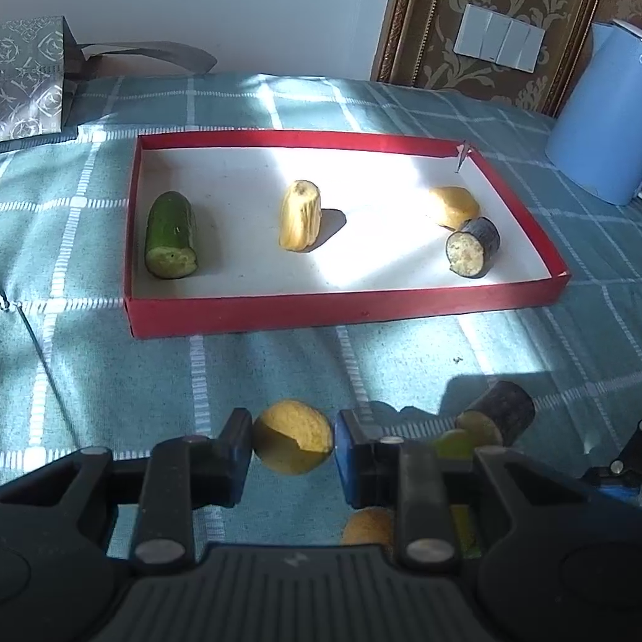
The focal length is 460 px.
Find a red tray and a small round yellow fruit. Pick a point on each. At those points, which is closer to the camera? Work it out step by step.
Red tray: pixel (384, 267), depth: about 32.6 cm
Small round yellow fruit: pixel (291, 434), depth: about 14.1 cm
Depths: 14.1 < 32.6
Answer: small round yellow fruit
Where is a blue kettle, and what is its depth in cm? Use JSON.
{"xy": [614, 122], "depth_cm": 44.0}
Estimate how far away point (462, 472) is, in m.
0.092
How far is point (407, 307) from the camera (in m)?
0.283
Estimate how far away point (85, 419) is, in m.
0.217
